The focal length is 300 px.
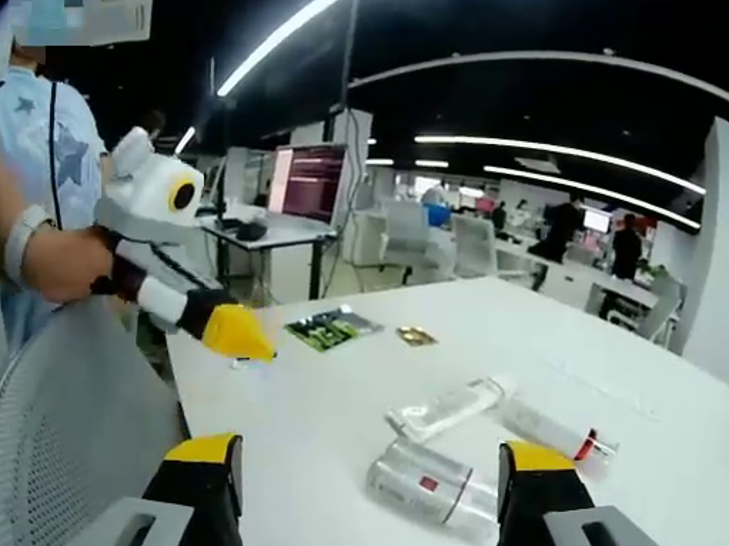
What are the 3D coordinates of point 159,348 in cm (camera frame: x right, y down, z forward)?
(-116.6, 39.9, 138.4)

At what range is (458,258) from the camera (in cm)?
217.1

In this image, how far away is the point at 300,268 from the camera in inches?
84.20

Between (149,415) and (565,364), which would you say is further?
(565,364)

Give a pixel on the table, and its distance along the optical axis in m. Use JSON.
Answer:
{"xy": [313, 418], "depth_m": 0.305}

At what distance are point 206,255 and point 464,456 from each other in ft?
5.617

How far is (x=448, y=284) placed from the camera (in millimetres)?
955

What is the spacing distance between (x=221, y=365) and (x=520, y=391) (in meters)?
0.443

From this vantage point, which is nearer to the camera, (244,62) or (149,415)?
(149,415)

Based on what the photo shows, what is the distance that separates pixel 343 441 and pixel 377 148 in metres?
5.853

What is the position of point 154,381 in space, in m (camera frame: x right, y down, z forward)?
(-0.238, 0.116, 0.265)

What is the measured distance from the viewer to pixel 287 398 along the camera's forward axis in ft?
1.089

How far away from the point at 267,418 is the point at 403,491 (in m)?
0.168

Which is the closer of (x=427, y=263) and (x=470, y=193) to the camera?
(x=427, y=263)

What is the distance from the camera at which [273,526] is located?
16.5 cm

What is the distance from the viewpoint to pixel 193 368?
350 millimetres

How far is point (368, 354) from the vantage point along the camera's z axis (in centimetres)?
46.4

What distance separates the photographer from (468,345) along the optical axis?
1.754 ft
